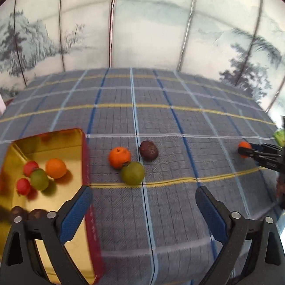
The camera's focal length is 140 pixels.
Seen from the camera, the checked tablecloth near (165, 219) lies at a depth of eighteen centimetres.
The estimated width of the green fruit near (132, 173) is four centimetres.
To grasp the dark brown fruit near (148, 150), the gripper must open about three centimetres.
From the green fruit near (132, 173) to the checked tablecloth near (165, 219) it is nine centimetres.
